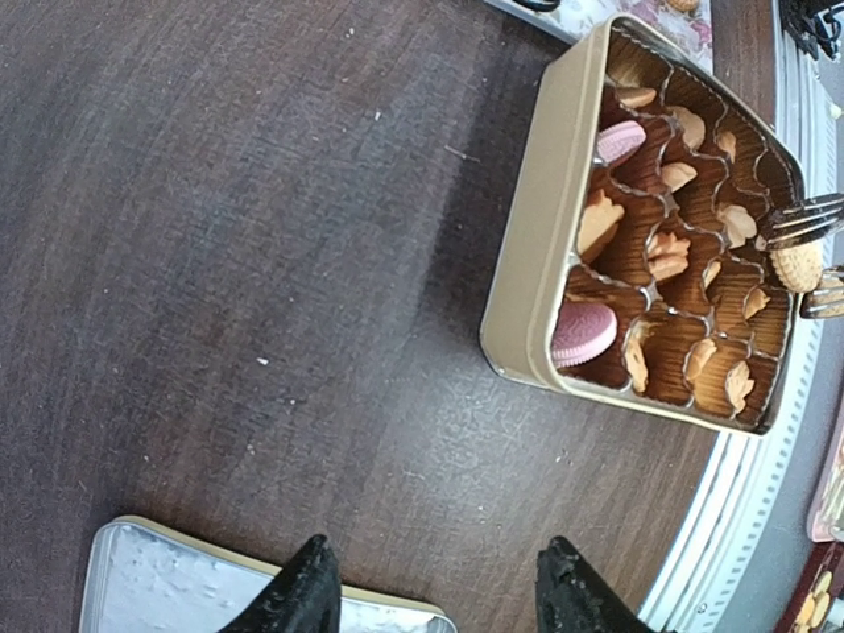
Input: Would pushing the round ridged cookie at (798, 264) toward the gripper mean moving it leftward in the camera's view?
Output: Yes
Input: Would a gripper entering from the left border of the photo reach the round ridged cookie at (798, 264) sooner than one entering from the right border?
Output: No
Input: Were the photo reflected across its horizontal midline, where would the pink cookie at (587, 326) end up, left or right?
Output: Right
Input: If I crop the image to keep only what lies left of the gripper, will the pink cookie at (587, 326) still be in the crop?
Output: No
